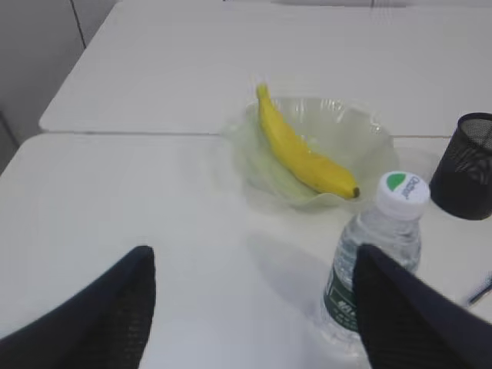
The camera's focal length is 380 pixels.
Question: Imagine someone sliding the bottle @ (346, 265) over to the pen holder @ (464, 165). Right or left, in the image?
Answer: right

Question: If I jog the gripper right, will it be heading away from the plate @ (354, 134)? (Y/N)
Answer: N

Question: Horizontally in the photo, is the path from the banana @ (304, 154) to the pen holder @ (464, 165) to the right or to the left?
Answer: right

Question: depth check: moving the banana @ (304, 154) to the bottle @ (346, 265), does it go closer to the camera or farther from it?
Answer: closer

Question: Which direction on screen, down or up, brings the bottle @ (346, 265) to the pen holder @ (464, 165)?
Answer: up

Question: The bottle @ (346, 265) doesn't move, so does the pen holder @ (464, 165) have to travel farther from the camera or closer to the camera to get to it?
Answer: closer

